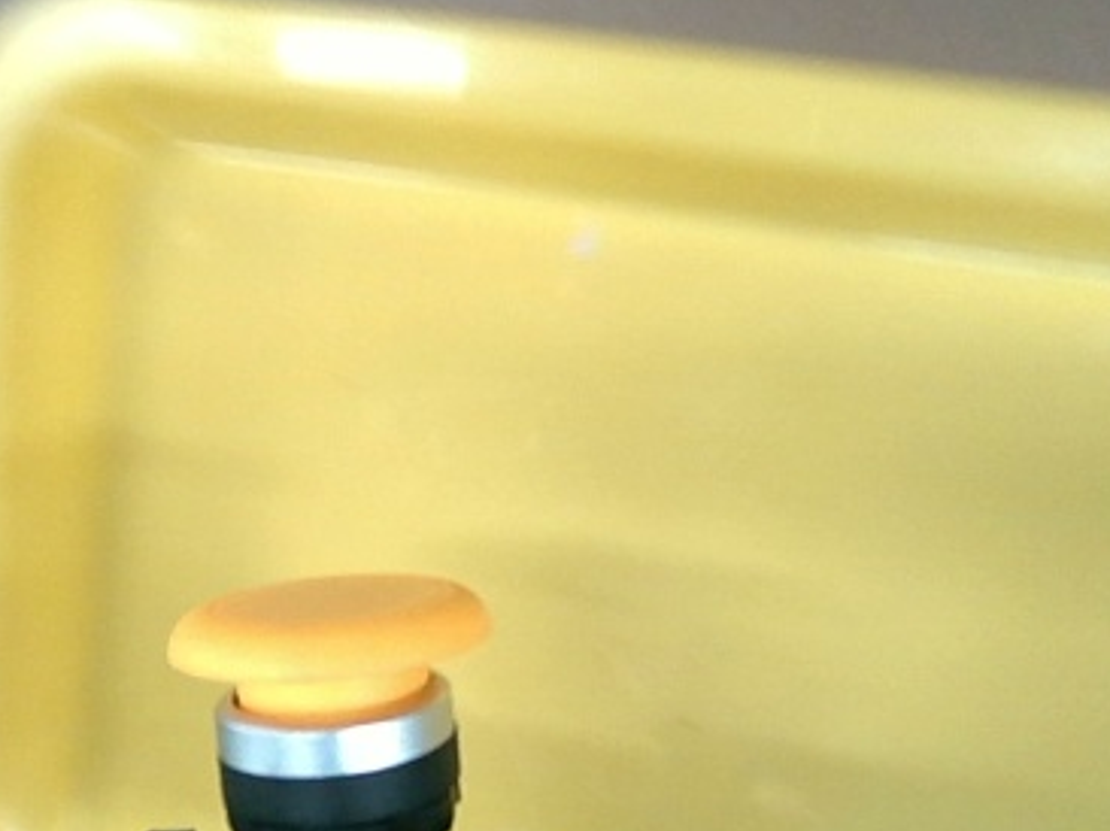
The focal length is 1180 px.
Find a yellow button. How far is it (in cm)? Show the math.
Position in the image: (322, 650)
Opposite edges: (171, 658), (477, 643)
Apparent size = √((477 − 171)² + (658 − 643)²) = 306 px
True size ≈ 3.9 cm
Depth = focal length × true size ÷ apparent size = 1180 × 3.9 ÷ 306 = 15.0 cm
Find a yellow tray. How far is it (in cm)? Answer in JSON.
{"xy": [896, 447], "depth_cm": 21.2}
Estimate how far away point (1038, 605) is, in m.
0.214
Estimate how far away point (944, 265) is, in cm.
20.3
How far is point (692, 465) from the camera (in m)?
0.218
